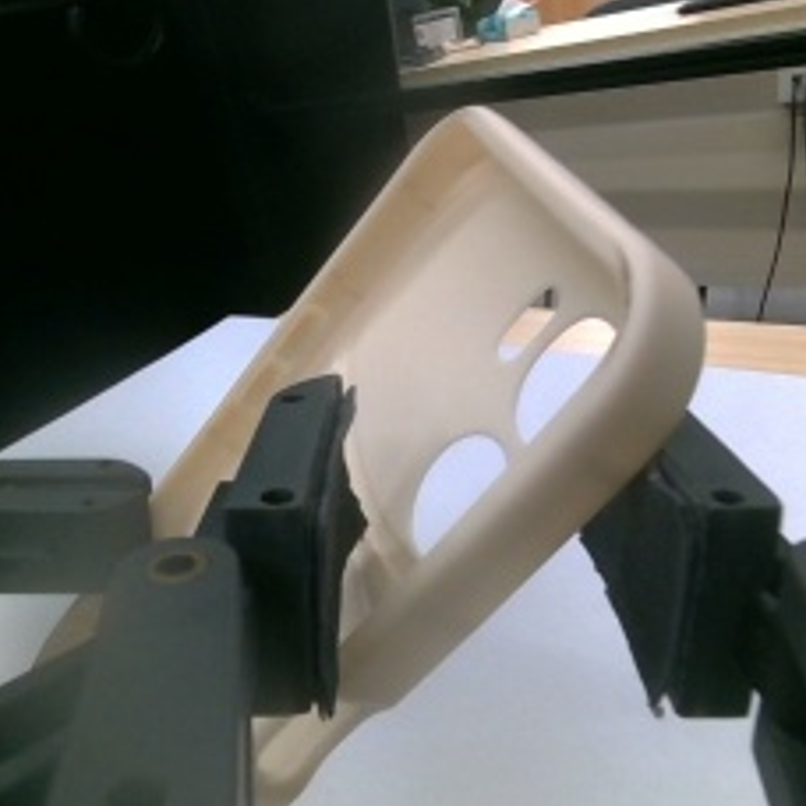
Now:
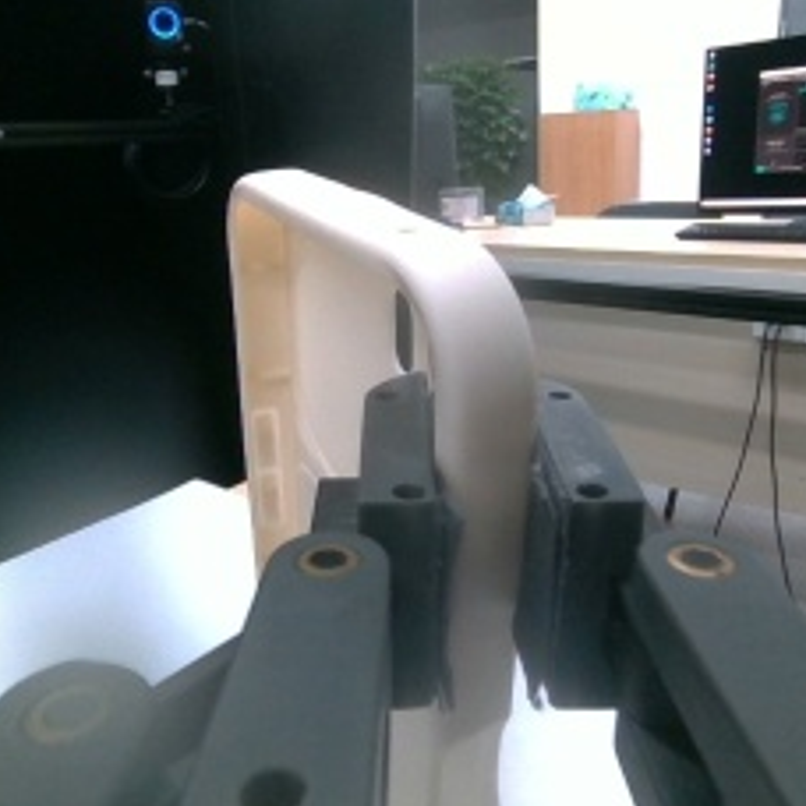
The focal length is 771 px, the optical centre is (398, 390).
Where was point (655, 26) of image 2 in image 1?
out of view
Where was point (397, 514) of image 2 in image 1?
on the gripper
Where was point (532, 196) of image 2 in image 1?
[511, 5]
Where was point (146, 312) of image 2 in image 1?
[129, 195]
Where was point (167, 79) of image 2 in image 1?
out of view
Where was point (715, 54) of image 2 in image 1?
out of view
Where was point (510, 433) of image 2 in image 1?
moved
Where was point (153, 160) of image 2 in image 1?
[100, 24]
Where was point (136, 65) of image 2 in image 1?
out of view
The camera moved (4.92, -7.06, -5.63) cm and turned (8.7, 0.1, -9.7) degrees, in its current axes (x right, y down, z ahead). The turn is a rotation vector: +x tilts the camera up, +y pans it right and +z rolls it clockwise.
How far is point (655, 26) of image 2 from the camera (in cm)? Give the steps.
Match in image 1: out of view, so can't triangulate
Depth by eye ≈ 420.8 cm
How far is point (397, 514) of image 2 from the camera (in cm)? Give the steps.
Match in image 1: it moves with the camera, so can't triangulate
Depth by eye ≈ 7.7 cm
